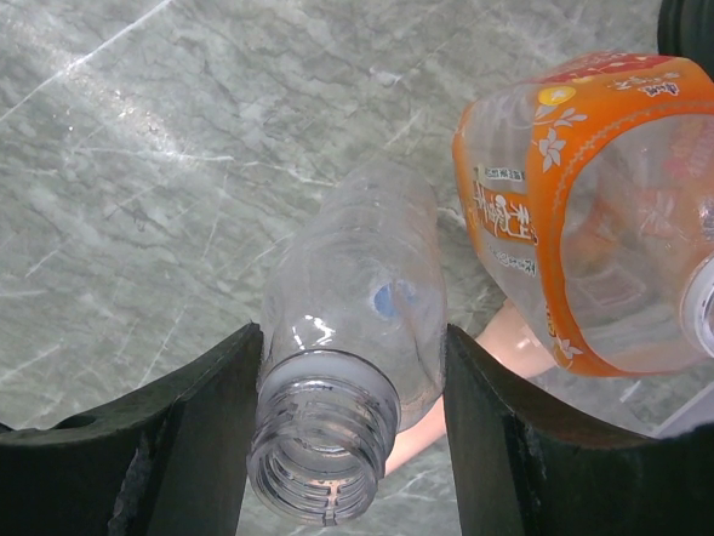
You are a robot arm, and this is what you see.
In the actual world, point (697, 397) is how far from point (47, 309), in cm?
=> 44.8 cm
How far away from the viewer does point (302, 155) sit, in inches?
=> 10.9 in
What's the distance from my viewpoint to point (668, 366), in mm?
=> 146 mm
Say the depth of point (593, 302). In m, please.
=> 0.143 m
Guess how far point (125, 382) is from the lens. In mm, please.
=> 334 mm
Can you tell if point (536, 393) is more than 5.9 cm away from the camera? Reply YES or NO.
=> YES
